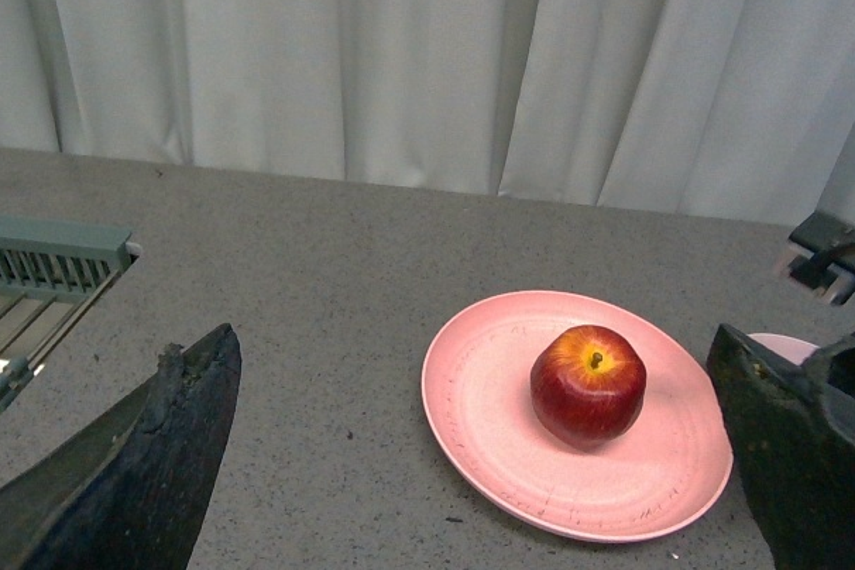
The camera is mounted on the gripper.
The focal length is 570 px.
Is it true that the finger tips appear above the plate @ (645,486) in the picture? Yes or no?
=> Yes
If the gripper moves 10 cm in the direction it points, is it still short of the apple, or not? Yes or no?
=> Yes
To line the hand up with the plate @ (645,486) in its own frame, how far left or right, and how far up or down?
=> Right 15 cm / down 27 cm
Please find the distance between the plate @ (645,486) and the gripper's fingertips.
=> 35 cm
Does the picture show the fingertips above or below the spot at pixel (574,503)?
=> Above
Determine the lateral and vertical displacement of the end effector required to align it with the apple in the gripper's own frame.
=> Right 11 cm / down 20 cm
